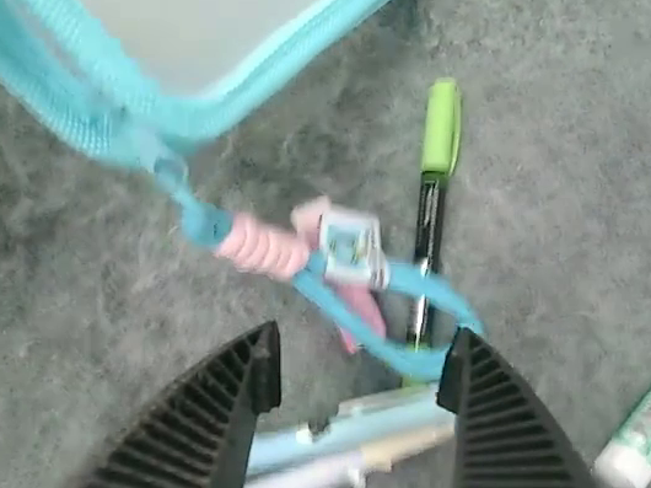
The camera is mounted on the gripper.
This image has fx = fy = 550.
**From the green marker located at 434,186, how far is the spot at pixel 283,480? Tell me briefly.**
Just about 0.133 m.

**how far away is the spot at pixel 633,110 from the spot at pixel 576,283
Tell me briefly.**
Straight line: 0.095 m.

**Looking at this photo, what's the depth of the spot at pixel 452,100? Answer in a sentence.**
The spot at pixel 452,100 sits about 0.244 m away.

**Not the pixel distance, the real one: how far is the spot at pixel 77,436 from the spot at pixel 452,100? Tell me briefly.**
roughly 0.200 m

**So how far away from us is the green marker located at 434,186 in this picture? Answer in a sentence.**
It's 0.239 m away.

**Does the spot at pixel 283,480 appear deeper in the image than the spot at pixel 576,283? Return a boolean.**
false

